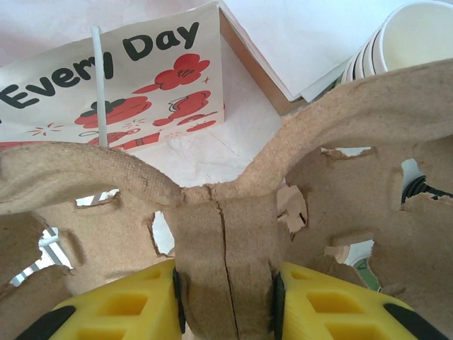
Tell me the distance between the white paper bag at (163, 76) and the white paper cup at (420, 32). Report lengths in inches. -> 8.8 in
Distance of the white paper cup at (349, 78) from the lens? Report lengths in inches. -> 11.0 in
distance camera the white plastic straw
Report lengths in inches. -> 5.0 in
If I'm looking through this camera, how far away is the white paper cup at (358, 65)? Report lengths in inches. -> 10.4 in
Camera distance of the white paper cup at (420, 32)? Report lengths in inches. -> 9.4 in
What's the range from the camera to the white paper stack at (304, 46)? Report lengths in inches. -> 13.4 in
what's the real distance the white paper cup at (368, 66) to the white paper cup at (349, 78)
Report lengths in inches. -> 1.3 in
